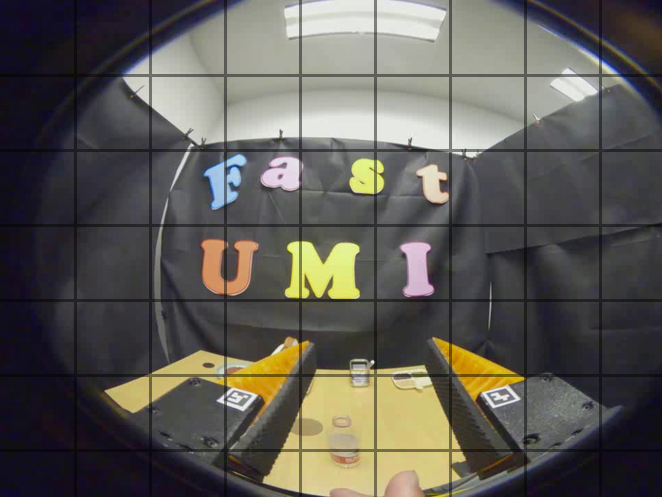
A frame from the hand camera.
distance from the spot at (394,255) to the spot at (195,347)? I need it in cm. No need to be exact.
My estimate is 122 centimeters.
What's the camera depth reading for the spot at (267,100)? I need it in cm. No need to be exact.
About 170 centimeters from the camera.
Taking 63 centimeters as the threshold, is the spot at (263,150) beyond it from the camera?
Yes
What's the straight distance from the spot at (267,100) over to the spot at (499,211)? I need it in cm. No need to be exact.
It comes to 226 centimeters.
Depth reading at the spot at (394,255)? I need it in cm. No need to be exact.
Somewhere near 106 centimeters.
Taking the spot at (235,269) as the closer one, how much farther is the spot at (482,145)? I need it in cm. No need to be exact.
Something like 27 centimeters.
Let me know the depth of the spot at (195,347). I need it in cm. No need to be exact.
That's 97 centimeters.
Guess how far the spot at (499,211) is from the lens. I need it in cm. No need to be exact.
I'd estimate 96 centimeters.
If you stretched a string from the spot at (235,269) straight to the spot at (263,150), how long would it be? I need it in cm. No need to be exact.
Straight line: 88 centimeters.
